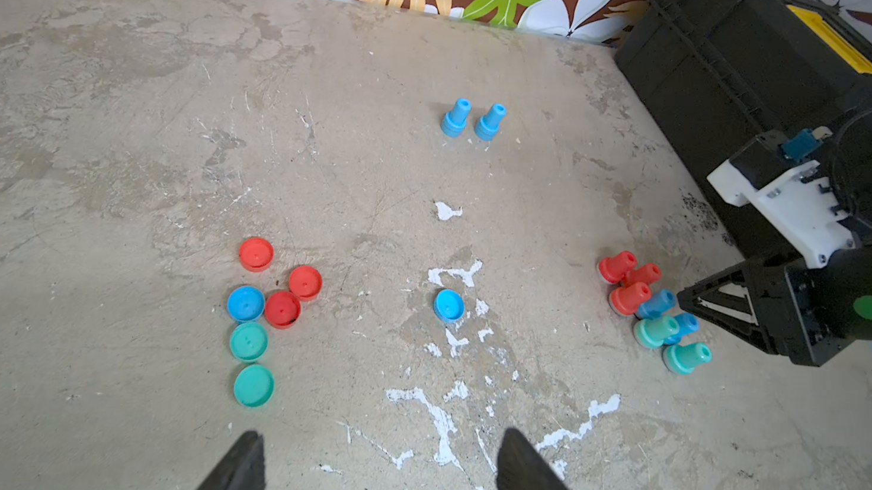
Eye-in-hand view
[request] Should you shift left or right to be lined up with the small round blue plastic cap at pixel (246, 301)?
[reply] left
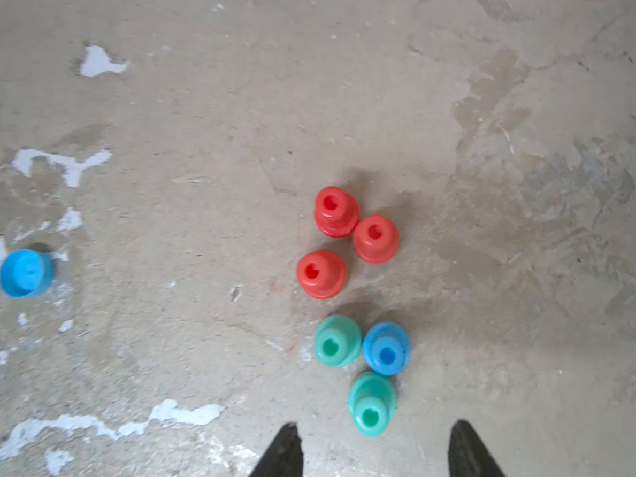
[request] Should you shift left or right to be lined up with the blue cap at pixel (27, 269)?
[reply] left
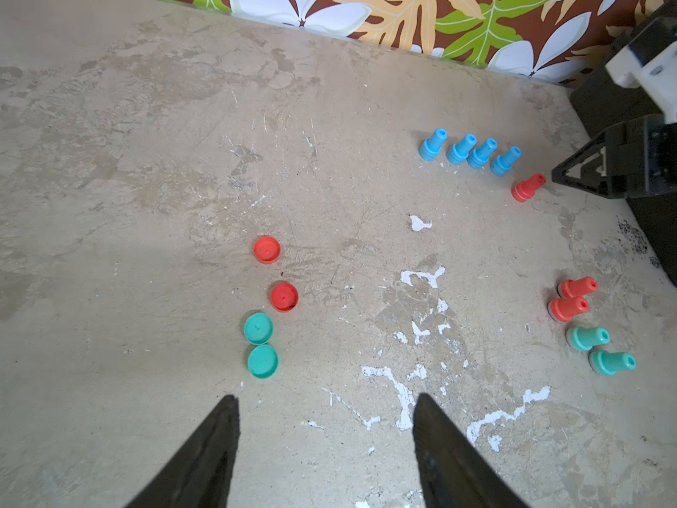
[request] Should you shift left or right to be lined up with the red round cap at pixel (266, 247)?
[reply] left
